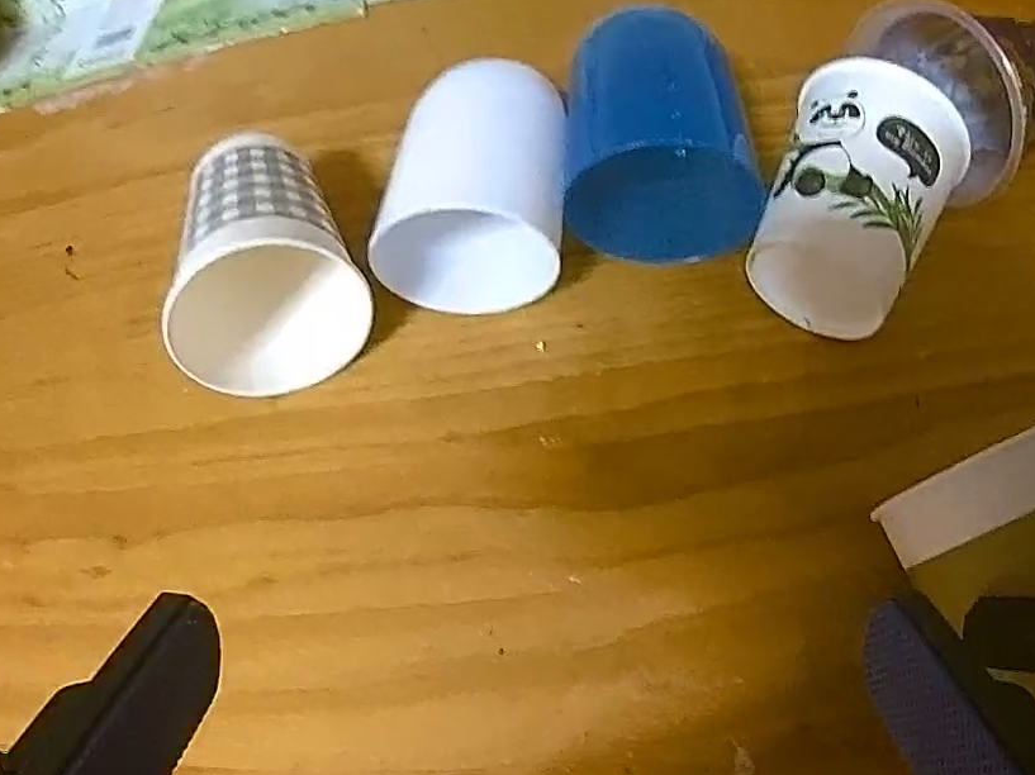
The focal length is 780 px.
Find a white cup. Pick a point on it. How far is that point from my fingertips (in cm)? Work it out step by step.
Where the fingertips would meet: at (533, 579), depth ≈ 13.1 cm
White cup: at (465, 237), depth ≈ 27.0 cm
Forward = object depth − fingertip depth = 27.0 − 13.1 = 13.9 cm
Right of the fingertips ≈ -2.4 cm
Down from the fingertips ≈ -8.4 cm
Straight-line distance = √(forward² + right² + down²) = √(13.9² + (-2.4)² + (-8.4)²) = 16.4 cm
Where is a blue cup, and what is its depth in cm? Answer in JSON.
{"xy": [661, 169], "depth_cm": 26.2}
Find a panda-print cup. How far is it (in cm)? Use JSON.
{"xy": [873, 162], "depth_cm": 23.8}
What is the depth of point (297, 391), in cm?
28.1
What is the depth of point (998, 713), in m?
0.075
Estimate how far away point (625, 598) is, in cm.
23.5
